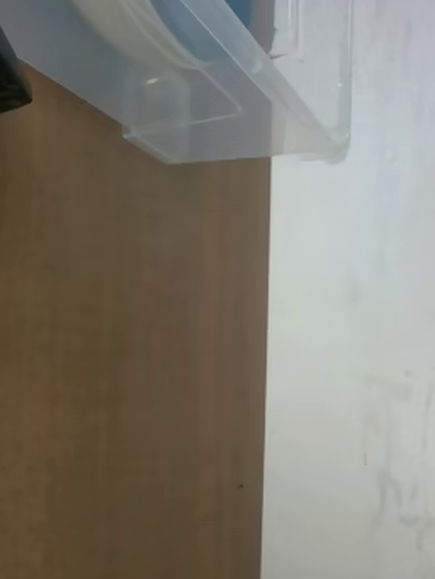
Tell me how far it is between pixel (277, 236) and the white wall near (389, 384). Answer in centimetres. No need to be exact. 21 cm
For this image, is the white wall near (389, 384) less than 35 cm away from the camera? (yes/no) no
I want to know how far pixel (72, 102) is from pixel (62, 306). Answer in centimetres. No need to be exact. 13 cm
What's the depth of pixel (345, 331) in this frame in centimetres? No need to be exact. 59 cm
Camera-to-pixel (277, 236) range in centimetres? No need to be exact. 65 cm
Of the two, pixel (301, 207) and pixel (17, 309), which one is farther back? pixel (301, 207)
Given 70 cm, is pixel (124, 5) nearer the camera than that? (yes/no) yes
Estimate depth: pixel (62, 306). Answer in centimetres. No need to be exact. 35 cm
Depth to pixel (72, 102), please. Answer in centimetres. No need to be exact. 37 cm
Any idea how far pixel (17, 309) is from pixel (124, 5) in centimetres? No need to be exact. 16 cm
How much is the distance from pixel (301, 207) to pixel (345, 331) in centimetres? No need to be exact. 15 cm
